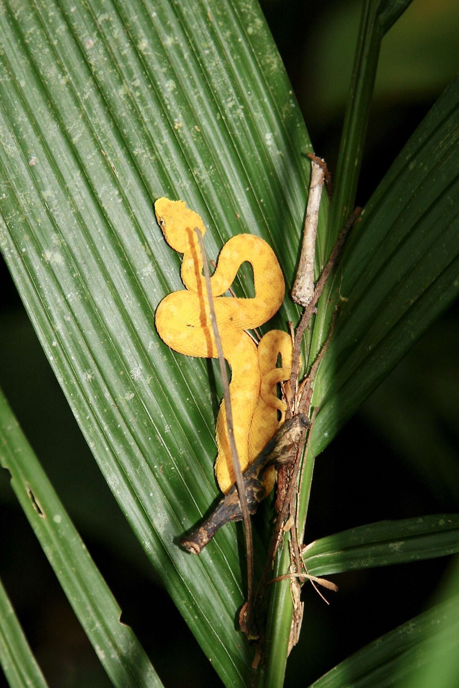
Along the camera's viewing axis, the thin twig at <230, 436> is 27.3 cm out.
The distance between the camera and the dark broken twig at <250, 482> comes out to 32.6 cm.
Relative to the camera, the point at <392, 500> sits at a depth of 47.1 cm.
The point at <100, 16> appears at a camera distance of 35.2 cm.
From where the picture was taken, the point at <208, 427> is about 34.2 cm away.
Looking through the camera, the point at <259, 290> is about 35.2 cm away.
